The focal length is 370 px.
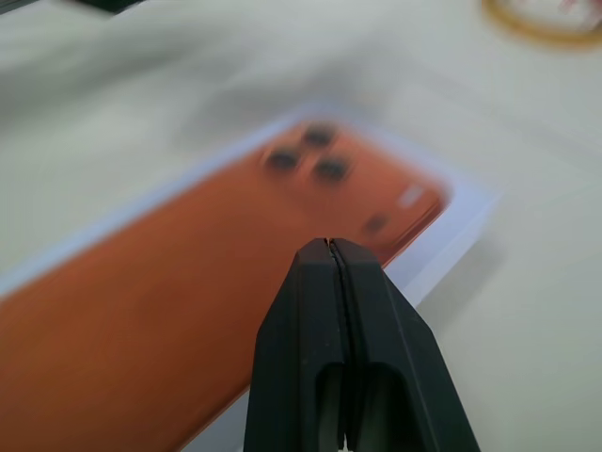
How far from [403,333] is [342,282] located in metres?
0.015

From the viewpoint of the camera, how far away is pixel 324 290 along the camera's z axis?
0.069 metres

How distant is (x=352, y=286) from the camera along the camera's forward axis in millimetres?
71

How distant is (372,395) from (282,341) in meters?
0.017

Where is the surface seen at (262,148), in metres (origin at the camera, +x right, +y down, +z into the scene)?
(-0.014, -0.033, 0.161)

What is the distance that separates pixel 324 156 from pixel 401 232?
0.160ft

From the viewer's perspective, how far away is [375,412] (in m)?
0.060

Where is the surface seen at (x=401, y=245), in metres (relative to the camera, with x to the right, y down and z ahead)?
(0.036, 0.007, 0.127)

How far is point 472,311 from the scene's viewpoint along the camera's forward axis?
0.144 metres

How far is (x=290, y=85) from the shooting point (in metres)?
0.245

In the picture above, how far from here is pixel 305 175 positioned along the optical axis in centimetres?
14.8

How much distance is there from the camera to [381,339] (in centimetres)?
6.1

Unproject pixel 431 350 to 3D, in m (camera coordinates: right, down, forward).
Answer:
(0.023, 0.021, 0.063)

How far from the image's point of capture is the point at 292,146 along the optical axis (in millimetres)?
161

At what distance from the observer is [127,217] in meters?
0.137

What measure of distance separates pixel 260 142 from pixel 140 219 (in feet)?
0.199
